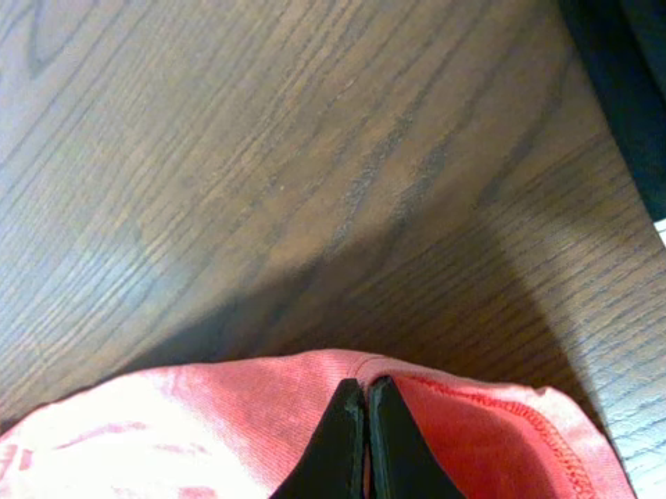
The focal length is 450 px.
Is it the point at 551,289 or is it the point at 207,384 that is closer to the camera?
the point at 551,289

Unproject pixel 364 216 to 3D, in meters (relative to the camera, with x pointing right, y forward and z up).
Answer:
(0.013, 0.186, 0.013)

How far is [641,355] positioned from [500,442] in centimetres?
5.4

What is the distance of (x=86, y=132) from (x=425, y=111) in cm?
22.4

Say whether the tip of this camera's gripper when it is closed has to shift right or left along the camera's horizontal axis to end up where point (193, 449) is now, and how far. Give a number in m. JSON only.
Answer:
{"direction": "left", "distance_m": 0.078}

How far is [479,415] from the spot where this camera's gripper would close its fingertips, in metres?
0.07

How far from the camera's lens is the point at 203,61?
0.23m

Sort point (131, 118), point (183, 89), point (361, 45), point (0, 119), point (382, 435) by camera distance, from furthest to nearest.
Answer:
point (0, 119)
point (131, 118)
point (183, 89)
point (361, 45)
point (382, 435)

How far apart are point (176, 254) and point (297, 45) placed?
0.13 metres

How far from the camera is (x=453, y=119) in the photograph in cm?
16.3

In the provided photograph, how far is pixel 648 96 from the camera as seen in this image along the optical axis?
12.6cm

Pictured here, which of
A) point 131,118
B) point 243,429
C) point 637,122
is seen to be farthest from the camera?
point 131,118

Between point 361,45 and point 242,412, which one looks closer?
point 361,45

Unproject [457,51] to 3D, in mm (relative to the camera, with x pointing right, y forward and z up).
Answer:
(46, 161, 72)

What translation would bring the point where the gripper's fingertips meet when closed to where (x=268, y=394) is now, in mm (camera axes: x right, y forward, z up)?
(-36, 114, -32)

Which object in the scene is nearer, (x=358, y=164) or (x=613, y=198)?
(x=613, y=198)

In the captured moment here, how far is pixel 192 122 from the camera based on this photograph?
0.781ft

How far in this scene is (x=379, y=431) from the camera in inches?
2.81

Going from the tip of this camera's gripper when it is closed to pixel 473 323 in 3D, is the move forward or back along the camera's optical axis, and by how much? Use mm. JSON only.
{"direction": "forward", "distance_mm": 68}

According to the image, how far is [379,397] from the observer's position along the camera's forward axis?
0.266 ft

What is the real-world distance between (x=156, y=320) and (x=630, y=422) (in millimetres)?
231

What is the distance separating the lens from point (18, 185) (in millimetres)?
338

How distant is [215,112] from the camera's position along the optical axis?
0.23 meters

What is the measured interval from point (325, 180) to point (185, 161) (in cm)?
9.0

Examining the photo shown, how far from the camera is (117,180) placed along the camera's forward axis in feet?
0.90

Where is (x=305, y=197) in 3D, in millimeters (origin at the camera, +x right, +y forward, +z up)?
(-11, 201, 23)

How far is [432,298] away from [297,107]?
103 mm
